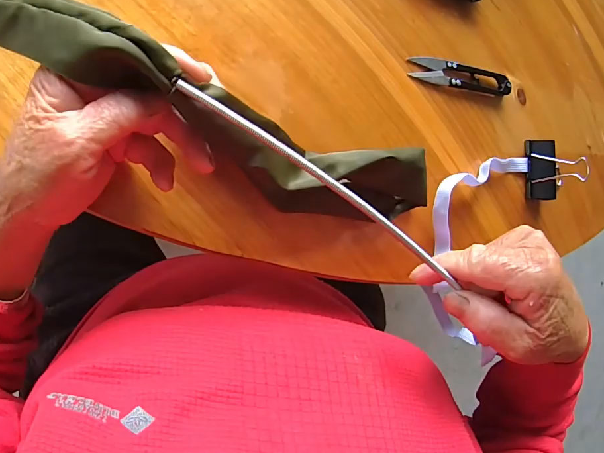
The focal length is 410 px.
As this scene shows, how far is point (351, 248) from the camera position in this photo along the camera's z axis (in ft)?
0.903

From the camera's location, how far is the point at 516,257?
19.1cm

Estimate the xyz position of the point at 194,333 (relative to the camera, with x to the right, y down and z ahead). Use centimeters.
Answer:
(-5.8, 6.0, 21.5)

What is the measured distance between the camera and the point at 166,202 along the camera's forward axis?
23.9 centimetres

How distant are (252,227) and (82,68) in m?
0.139

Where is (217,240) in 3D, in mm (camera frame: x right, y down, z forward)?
(-52, 9, 248)

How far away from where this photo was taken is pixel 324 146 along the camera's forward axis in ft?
0.882

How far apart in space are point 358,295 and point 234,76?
36.7 centimetres

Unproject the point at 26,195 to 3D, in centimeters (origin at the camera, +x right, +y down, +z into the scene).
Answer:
(-12.1, -1.4, 15.1)

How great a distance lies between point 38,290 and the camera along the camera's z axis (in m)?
0.384

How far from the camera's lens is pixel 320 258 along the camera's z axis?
270 mm

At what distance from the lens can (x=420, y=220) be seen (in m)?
0.292

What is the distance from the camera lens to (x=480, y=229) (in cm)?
31.0

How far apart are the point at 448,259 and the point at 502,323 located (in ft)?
0.153

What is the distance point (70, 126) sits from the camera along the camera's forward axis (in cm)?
14.9
